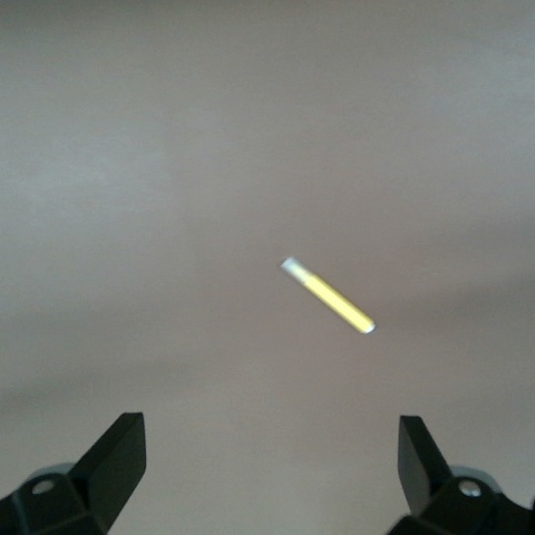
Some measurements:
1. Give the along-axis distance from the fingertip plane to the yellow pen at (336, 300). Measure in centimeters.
35 centimeters
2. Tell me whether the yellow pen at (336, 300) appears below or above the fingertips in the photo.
above
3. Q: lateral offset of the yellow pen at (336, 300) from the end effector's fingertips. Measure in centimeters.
5 centimeters to the right
